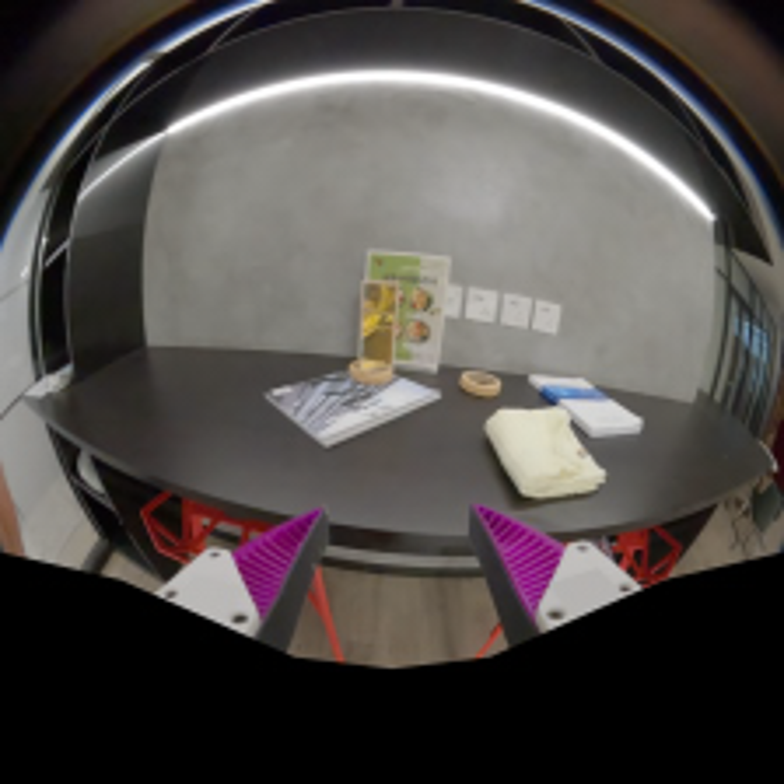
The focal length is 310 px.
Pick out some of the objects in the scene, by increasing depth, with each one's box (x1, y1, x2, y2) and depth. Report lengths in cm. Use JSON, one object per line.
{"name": "cream folded towel", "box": [486, 406, 606, 497], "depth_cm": 43.2}
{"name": "magazine", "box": [266, 371, 441, 448], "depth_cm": 57.6}
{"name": "red metal chair", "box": [140, 494, 346, 662], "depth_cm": 69.0}
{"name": "magazine", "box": [368, 252, 452, 371], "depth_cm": 73.8}
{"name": "round wooden bowl", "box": [458, 371, 500, 399], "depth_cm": 75.2}
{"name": "white wall socket", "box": [532, 301, 560, 336], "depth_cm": 79.5}
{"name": "white wall socket", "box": [500, 294, 532, 329], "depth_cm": 79.7}
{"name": "white wall socket", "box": [466, 287, 500, 322], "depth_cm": 79.9}
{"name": "white wall socket", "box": [444, 284, 462, 318], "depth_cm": 80.9}

